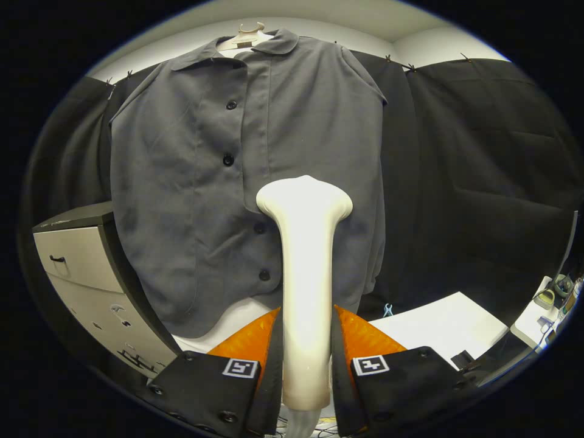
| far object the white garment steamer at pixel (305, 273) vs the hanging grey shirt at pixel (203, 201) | the hanging grey shirt |
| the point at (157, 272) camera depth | 23.2 cm |
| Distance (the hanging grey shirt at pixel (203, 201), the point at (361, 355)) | 24.6 cm |
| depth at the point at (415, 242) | 98.7 cm |
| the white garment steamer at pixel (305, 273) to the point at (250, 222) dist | 13.7 cm |
